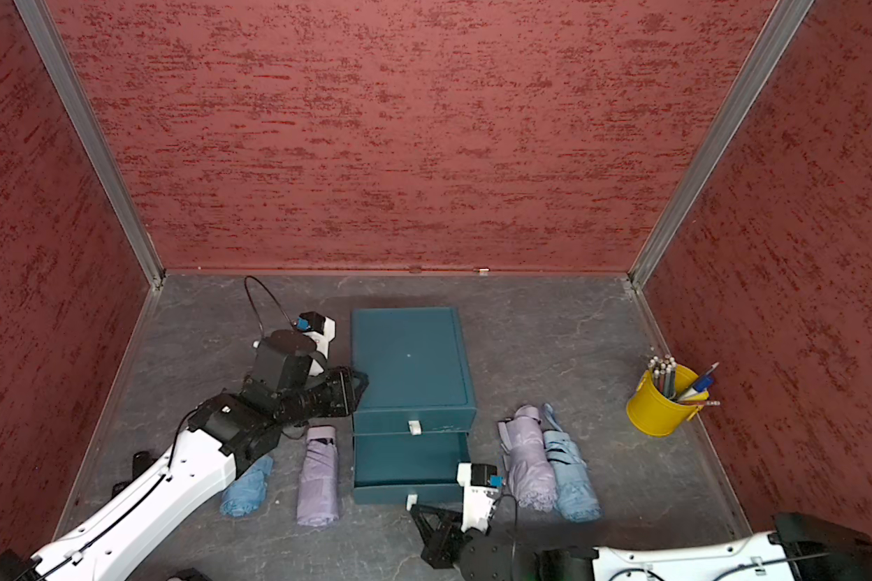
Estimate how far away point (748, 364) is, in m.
0.912
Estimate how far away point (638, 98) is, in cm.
93.1
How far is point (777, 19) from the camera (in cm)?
80.9
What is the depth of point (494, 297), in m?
1.194
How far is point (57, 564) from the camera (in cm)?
41.6
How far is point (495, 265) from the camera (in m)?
1.262
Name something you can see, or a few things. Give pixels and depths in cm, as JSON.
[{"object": "yellow pen cup", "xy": [655, 413], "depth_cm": 92.1}, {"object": "pens in cup", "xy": [664, 369], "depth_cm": 85.5}]
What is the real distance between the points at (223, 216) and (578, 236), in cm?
82.0
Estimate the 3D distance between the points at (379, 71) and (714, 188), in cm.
70.4
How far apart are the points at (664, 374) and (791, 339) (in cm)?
19.7
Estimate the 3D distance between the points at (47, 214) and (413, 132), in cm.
66.9
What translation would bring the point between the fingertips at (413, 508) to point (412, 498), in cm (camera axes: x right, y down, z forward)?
-0.1, -0.9, 1.3
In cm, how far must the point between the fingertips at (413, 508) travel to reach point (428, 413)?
14.3
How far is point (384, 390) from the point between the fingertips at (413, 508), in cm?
18.1
